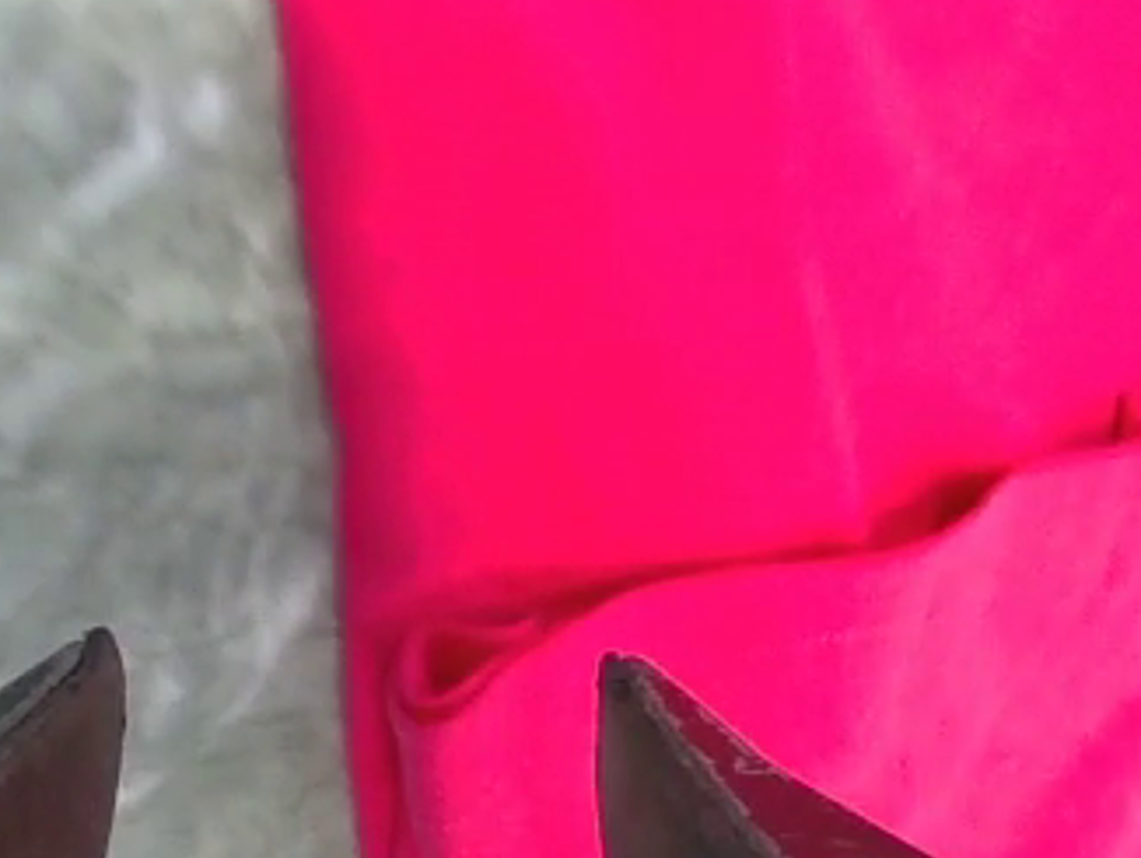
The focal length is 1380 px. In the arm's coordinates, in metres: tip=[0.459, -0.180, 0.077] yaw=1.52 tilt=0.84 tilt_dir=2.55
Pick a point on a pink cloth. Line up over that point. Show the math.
Pink cloth: pixel (817, 61)
Going straight down, the gripper lands at: (177, 573)
Gap right in the picture ≈ 0.104 m
Gap up in the picture ≈ 0.076 m
Picture right, in the arm's axes = (cos(yaw), sin(yaw)) = (cos(1.52), sin(1.52)) = (0.051, 0.999)
Picture up, in the arm's axes = (-sin(yaw), cos(yaw)) = (-0.999, 0.051)
Move = gap right × picture right + gap up × picture up = 0.104 × (0.051, 0.999) + 0.076 × (-0.999, 0.051) = (-0.071, 0.108) m
Target = tip + move = (0.459, -0.180) + (-0.071, 0.108) = (0.388, -0.072) m
Distance to move = √((-0.071)² + 0.108²) = 0.129 m
Already lined up (within 0.02 m)? 0.129 ≥ 0.02, so no
